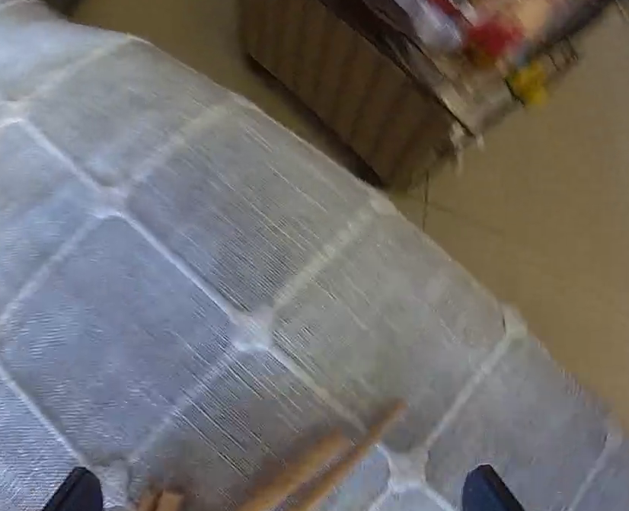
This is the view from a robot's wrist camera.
<question>From where this photo was taken, how far away is the grey checked tablecloth seen at x=73, y=276? (in cm)</question>
<answer>14.8</answer>
<question>Report the point-to-point distance between point x=49, y=116 and point x=102, y=240. (in cm)</question>
<answer>6.5</answer>
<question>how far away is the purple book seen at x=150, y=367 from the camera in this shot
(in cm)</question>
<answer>Not in view</answer>
